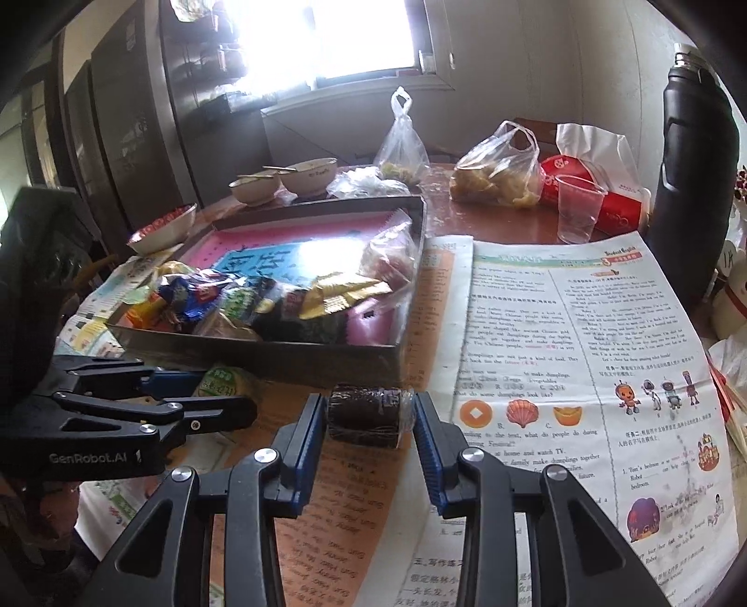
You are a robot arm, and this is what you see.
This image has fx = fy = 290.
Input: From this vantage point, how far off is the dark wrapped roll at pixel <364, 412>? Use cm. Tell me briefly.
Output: The distance from the camera to the dark wrapped roll at pixel <364, 412> is 10.6cm.
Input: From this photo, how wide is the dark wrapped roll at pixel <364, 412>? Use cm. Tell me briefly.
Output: The true width of the dark wrapped roll at pixel <364, 412> is 3.1cm.
